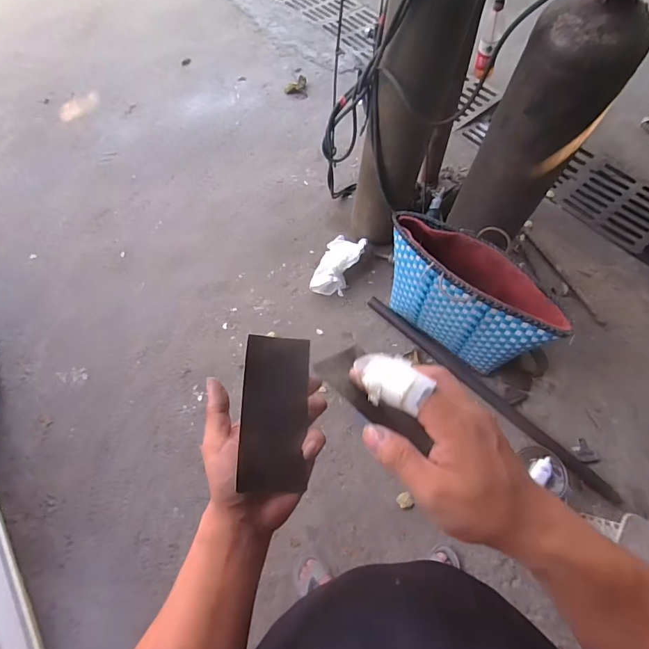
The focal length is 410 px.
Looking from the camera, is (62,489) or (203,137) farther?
(203,137)

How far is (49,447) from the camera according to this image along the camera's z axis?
140.7cm

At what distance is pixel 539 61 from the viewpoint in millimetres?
980

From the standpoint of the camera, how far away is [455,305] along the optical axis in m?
1.28

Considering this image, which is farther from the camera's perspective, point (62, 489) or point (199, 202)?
point (199, 202)

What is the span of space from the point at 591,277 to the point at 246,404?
1.75 metres

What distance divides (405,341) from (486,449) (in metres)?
1.30

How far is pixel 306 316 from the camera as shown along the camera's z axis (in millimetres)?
1593

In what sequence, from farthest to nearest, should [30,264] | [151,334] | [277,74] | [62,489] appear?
[277,74], [30,264], [151,334], [62,489]

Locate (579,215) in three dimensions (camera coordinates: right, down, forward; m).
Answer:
(1.177, -0.506, 1.894)

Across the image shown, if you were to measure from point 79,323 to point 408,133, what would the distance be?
4.632ft

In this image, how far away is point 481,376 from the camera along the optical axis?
4.657 ft

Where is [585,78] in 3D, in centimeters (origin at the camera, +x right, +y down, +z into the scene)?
(60.4, -57.1, 95.5)

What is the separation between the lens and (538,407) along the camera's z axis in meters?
1.43

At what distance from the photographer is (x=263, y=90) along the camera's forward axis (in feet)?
7.67

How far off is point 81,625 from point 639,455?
5.992ft

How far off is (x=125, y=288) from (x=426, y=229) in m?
1.23

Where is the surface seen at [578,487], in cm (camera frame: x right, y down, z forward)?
(80.6, 51.8, 129.2)

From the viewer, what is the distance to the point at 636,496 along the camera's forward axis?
1325mm

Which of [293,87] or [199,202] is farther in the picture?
[293,87]

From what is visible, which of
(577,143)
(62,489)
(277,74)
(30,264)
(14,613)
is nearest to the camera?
(14,613)

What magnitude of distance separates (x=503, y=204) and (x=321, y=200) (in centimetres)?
86.3

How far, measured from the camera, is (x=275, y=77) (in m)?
2.39
